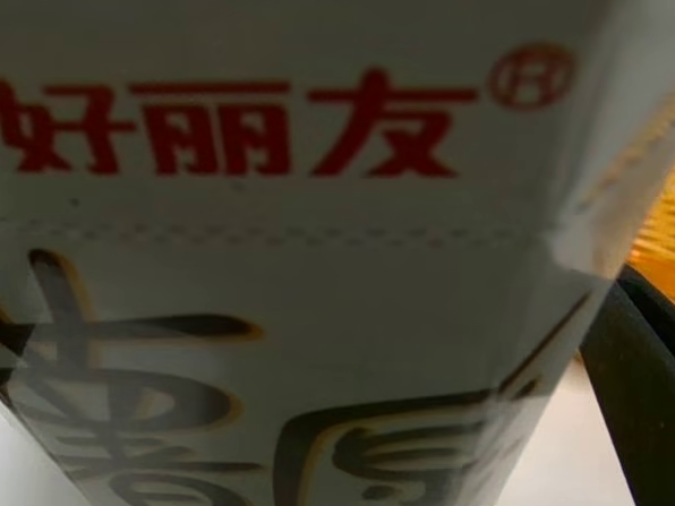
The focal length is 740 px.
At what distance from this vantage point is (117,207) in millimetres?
48

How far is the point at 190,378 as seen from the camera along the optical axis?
6.4cm

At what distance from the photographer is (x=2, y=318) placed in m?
0.058

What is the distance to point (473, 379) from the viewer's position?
6.2cm

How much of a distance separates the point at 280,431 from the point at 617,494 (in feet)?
0.625

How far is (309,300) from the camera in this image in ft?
0.179

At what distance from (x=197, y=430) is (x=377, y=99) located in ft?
0.141

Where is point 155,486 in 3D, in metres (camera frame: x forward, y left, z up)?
(0.084, 0.022, -0.028)

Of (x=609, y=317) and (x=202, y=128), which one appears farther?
(x=609, y=317)

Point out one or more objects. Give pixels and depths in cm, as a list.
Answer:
- chip box (208, 319): 5.7 cm

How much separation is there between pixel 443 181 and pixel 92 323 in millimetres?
31

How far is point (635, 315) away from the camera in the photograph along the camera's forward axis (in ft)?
0.345

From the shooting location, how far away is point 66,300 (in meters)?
0.056

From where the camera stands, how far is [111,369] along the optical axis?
63 mm

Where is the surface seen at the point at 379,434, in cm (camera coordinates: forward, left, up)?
(7.0, -0.4, -1.7)

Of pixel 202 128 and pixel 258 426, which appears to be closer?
pixel 202 128

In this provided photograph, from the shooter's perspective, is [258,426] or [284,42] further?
[258,426]

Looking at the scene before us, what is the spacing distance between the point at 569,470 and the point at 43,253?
21.5cm
